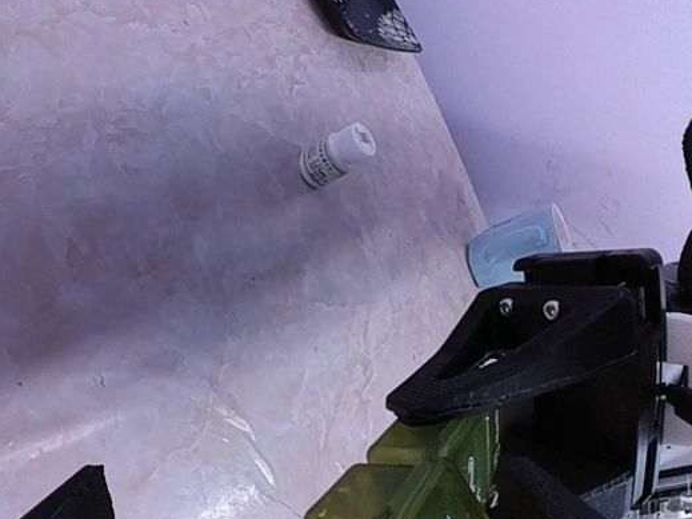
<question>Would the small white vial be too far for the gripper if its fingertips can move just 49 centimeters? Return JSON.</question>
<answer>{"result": false}</answer>
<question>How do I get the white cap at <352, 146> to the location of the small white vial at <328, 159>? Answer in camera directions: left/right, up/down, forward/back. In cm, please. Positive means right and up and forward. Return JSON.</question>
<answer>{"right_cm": -1.5, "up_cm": -0.7, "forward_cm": 1.1}</answer>
